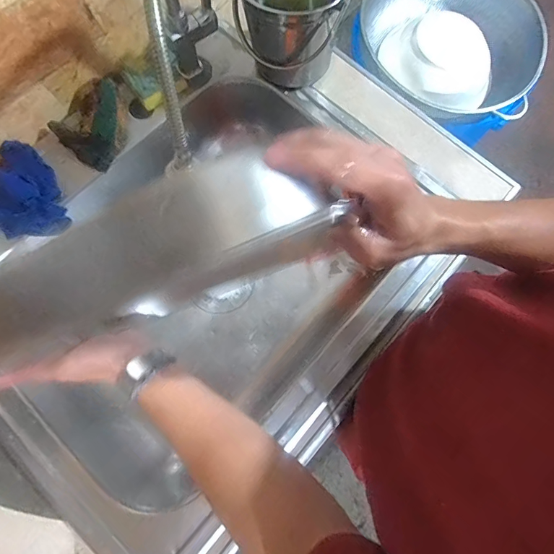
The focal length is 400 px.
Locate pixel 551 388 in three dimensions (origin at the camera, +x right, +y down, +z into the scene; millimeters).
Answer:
(154, 62, 220)

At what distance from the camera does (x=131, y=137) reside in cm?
61.5

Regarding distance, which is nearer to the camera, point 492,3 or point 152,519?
point 152,519

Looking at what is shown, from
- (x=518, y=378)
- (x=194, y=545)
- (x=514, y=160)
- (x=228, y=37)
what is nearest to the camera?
(x=518, y=378)

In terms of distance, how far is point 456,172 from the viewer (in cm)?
57.8

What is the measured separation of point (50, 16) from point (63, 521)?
0.598m

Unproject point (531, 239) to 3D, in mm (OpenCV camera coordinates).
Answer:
(206, -31, 308)

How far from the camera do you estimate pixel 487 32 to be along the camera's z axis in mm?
715

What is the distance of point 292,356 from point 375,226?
445 mm

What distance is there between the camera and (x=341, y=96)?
61.5 cm

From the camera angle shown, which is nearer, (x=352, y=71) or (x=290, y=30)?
(x=290, y=30)

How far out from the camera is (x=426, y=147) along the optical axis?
1.912 feet

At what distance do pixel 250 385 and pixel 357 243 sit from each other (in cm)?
45.6

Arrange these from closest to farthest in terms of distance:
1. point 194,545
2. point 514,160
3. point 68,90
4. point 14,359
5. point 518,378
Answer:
point 518,378
point 14,359
point 194,545
point 68,90
point 514,160

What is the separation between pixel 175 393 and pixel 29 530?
277mm

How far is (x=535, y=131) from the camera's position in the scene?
1415 millimetres

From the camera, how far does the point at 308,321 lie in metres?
0.675

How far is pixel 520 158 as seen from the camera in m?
1.432

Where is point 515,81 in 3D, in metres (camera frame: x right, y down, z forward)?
(0.444, -0.363, 0.687)

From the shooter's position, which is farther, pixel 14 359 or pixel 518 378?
pixel 14 359

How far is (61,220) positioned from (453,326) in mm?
536

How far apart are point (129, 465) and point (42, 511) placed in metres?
0.098

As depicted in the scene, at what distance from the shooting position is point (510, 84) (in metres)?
0.695
